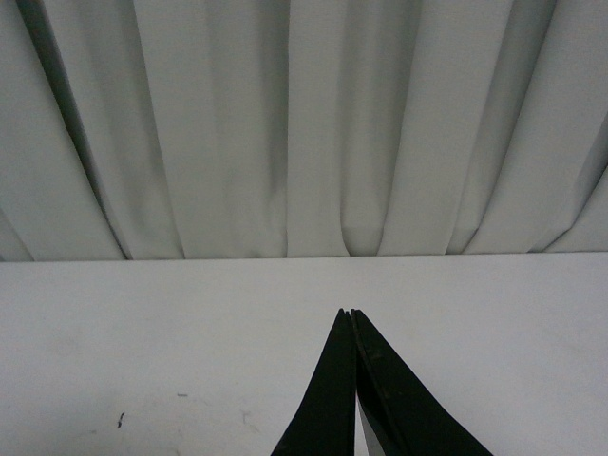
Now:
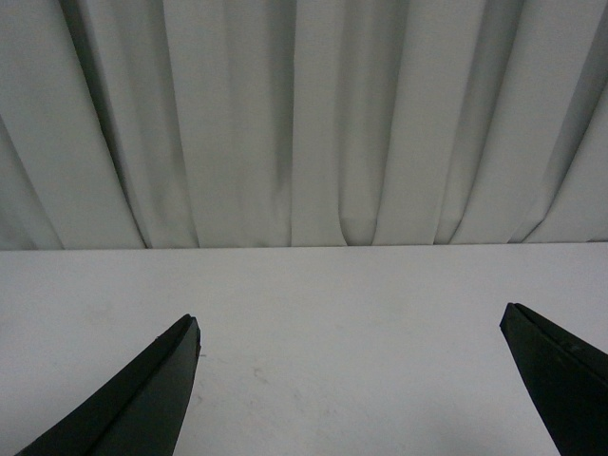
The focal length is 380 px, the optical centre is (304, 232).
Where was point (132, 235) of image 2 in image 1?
[109, 245]
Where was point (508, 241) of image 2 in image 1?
[529, 251]
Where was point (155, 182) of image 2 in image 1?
[131, 188]
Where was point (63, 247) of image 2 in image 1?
[32, 259]
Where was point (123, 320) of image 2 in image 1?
[95, 349]
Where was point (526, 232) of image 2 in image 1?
[550, 240]
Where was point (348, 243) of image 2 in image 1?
[350, 254]
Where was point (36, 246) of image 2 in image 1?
[2, 258]
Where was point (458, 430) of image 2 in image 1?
out of view
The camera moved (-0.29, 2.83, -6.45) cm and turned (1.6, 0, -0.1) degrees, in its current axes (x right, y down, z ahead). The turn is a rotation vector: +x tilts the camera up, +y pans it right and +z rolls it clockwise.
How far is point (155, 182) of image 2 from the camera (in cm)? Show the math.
In image 1: (131, 188)
Lens distortion: small
Without the rotation = (131, 188) rotated by (-1.6, 0, 0.1) degrees = (132, 198)
Disparity in x = 132 - 155 = -23 px
Pixels from centre = 132 - 304 = -172 px
Depth = (focal length * move right - pixels from centre * move ahead) / disparity = (380 * (-0.29) - (-172) * (-6.45)) / (-23) = (-110.2 - 1109.4) / (-23) = -1219.6 / (-23) = 53.0 cm
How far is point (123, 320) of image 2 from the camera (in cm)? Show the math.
In image 1: (95, 349)
Lens distortion: small
Without the rotation = (95, 349) rotated by (-1.6, 0, 0.1) degrees = (93, 360)
Disparity in y = 360 - 320 = 40 px
Pixels from centre = 360 - 232 = 128 px
Depth = (focal length * move down - pixels from centre * move ahead) / disparity = (380 * 2.83 - 128 * (-6.45)) / 40 = (1075.4 - (-825.6)) / 40 = 1901 / 40 = 47.5 cm
